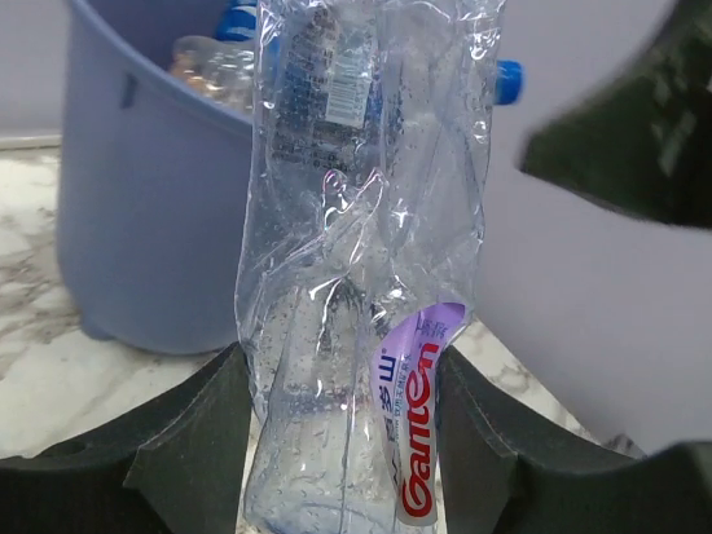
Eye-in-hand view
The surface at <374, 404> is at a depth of 12.4 centimeters.
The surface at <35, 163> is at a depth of 56.0 centimeters.
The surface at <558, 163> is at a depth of 15.8 centimeters.
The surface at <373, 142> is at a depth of 13.4 centimeters.
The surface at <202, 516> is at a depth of 9.6 centimeters.
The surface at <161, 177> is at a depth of 31.2 centimeters.
